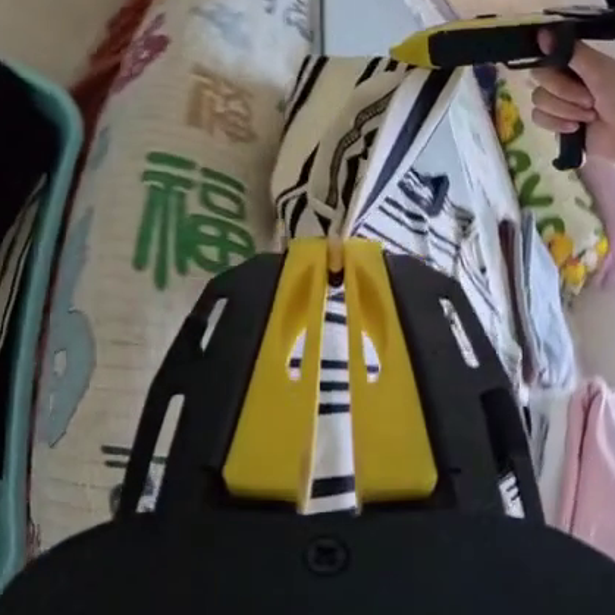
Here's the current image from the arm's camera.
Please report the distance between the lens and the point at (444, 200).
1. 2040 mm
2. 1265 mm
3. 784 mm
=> 3
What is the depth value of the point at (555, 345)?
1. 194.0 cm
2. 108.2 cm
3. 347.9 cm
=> 2
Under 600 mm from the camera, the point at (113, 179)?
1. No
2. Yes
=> 2
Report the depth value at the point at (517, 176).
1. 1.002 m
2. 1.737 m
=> 2
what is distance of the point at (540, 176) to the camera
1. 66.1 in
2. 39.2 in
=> 1
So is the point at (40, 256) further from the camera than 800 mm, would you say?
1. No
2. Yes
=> 1
